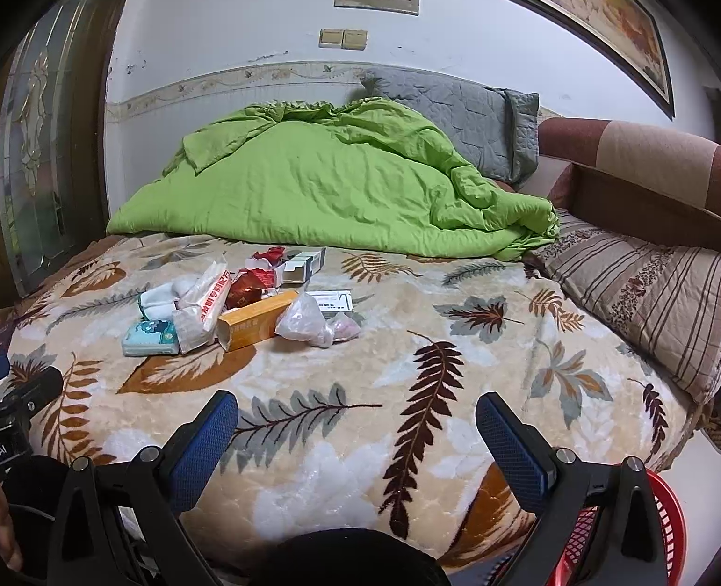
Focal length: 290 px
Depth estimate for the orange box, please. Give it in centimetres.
30.0 cm
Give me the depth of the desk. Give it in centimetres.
I'd need a view that shows the desk, and this one doesn't.
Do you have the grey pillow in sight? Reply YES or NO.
YES
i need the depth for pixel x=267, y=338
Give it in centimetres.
32.9 cm
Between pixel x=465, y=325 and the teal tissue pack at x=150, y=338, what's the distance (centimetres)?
41.3 cm
